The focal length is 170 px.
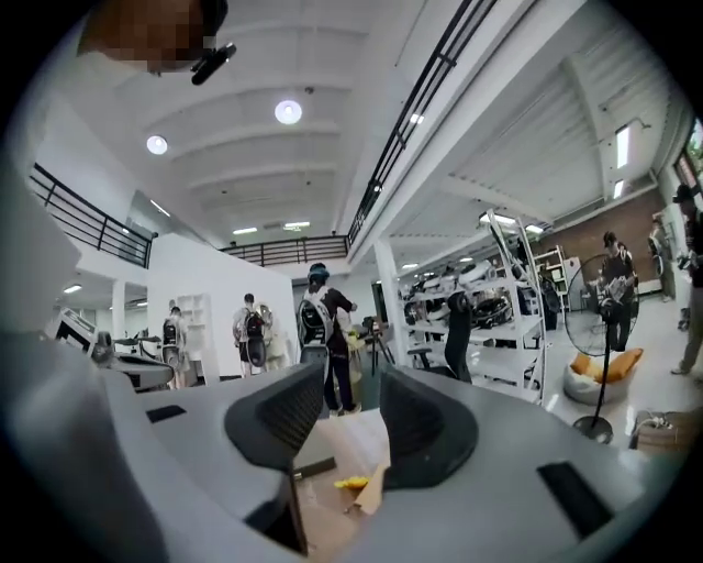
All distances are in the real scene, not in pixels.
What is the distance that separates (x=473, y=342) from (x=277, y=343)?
324.0cm

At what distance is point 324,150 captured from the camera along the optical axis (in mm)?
4327

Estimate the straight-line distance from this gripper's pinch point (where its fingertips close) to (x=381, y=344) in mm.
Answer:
2604

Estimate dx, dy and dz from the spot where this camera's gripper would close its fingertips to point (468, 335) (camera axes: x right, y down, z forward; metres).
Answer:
(0.814, 0.317, 0.887)

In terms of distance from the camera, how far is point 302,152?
423.8 cm

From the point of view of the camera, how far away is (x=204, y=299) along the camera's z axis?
277.4 cm

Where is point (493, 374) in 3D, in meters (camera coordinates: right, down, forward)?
(1.251, 0.812, 1.096)

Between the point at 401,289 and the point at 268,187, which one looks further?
the point at 268,187

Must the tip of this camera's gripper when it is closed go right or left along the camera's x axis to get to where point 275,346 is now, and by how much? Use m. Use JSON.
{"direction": "left", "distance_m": 1.387}

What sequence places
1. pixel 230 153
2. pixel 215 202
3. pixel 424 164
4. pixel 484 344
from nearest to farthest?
1. pixel 424 164
2. pixel 484 344
3. pixel 230 153
4. pixel 215 202

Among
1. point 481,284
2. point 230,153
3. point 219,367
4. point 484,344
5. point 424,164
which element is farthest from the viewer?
point 230,153

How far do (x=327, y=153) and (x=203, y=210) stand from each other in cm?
546.6

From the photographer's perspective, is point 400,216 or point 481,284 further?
point 400,216

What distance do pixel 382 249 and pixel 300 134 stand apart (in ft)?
13.639

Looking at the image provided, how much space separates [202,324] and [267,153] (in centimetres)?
496.5

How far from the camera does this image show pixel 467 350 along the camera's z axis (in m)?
1.894

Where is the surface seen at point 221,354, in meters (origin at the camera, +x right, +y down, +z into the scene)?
(-2.724, 1.488, 2.761)

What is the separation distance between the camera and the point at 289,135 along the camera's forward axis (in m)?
3.597

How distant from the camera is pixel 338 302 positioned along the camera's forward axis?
66.86 inches

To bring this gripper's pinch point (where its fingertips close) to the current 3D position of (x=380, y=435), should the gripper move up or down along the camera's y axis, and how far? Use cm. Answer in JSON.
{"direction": "down", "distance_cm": 45.5}

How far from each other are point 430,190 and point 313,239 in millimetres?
4131

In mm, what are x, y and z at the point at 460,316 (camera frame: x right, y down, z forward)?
(857, 263, 1170)

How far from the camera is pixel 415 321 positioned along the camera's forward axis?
2.537 meters

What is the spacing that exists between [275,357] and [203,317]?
5.772ft

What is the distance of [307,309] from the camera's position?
1.490 metres

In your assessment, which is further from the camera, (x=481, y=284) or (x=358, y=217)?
(x=358, y=217)

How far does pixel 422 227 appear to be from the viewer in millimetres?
3344
